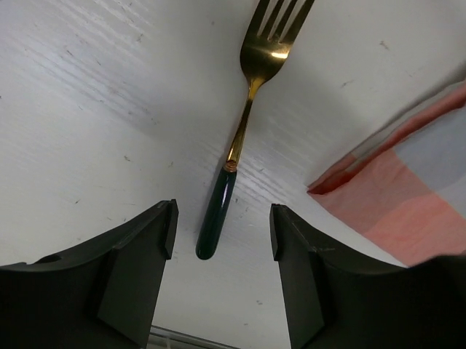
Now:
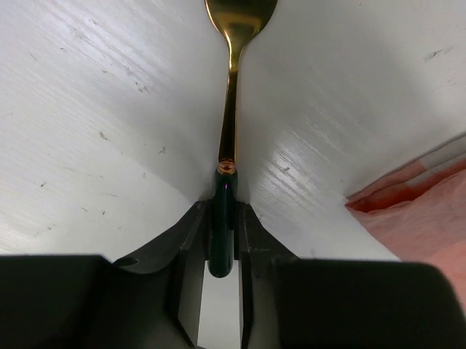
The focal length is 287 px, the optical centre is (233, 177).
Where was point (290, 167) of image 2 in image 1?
[263, 168]
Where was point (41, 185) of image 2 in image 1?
[76, 202]
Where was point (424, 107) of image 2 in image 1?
[347, 118]
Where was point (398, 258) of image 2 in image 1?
[353, 229]
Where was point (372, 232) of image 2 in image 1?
[330, 210]
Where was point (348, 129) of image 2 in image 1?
[300, 136]
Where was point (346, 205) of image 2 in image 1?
[308, 192]
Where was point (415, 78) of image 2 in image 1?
[336, 99]
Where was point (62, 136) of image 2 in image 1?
[95, 161]
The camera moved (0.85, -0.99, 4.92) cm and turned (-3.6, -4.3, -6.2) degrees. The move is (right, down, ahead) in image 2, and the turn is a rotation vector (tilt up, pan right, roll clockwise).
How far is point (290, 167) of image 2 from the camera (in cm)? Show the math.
Same point in image 1: (263, 168)
Lens distortion: small
Corrected for the turn = (263, 168) rotated by (3.6, 4.3, 6.2) degrees = (287, 154)
Shift in y = 154 - 167 = -13 px
Pixels from centre = 154 - 177 = -23 px
Depth = (focal length * move down - pixels from centre * move ahead) / shift = (287 * (-0.99) - (-23) * 4.92) / (-13) = (-284.13 - (-113.16)) / (-13) = -170.97 / (-13) = 13.2 cm
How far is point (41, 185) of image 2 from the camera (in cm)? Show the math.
Same point in image 1: (76, 202)
Lens distortion: small
Corrected for the turn = (76, 202) rotated by (3.6, 4.3, 6.2) degrees = (102, 168)
Shift in x = 102 - 41 = 61 px
Pixels from centre = 102 - 233 = -131 px
Depth = (focal length * move right - pixels from centre * move ahead) / shift = (287 * 0.85 - (-131) * 4.92) / 61 = (243.95 - (-644.52)) / 61 = 888.47 / 61 = 14.6 cm
